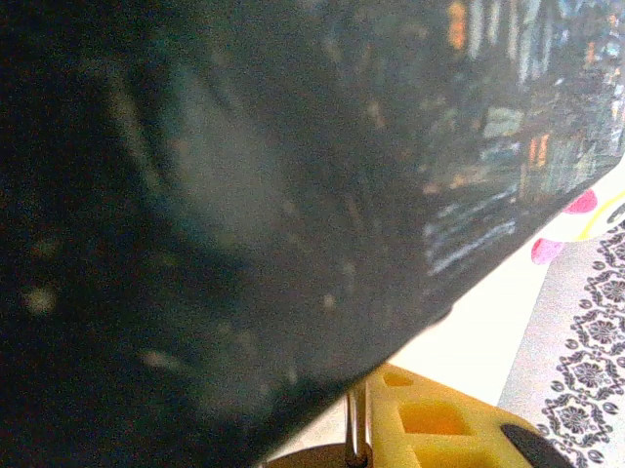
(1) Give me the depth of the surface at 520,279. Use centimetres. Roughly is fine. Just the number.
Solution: 40
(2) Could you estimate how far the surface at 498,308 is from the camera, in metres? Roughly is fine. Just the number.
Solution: 0.37
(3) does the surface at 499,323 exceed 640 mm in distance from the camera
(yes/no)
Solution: no
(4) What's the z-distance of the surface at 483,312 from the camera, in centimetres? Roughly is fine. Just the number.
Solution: 34
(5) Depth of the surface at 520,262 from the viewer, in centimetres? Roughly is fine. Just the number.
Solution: 39
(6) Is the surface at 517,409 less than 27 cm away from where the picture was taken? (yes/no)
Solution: no
